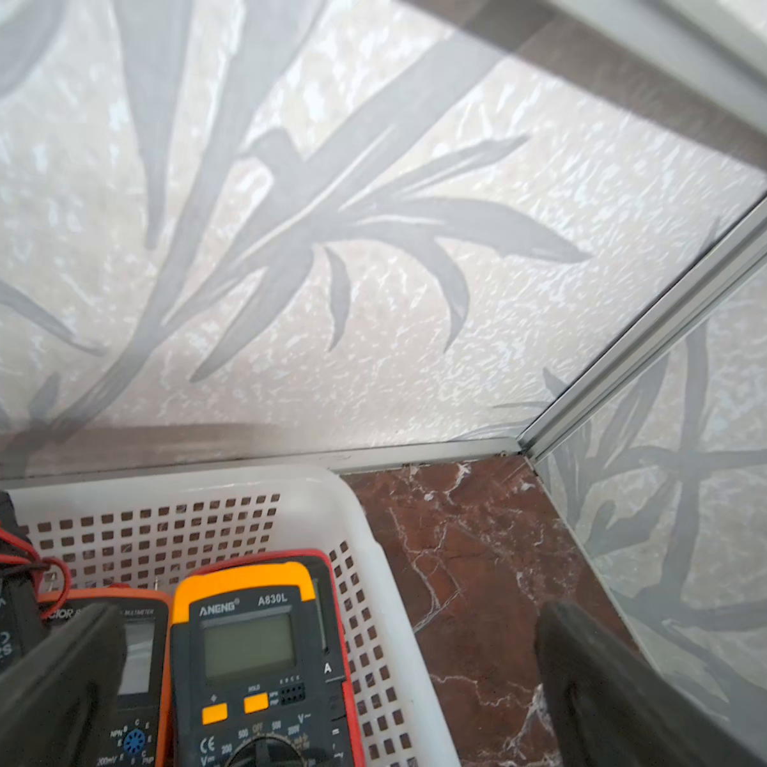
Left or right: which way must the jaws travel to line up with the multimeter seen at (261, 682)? left
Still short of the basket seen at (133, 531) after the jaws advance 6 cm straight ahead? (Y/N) Y
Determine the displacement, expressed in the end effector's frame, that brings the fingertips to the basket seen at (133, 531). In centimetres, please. 12.2 cm to the left, 11.2 cm down, 13.8 cm forward
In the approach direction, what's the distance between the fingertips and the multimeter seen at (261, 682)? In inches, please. 2.0 in
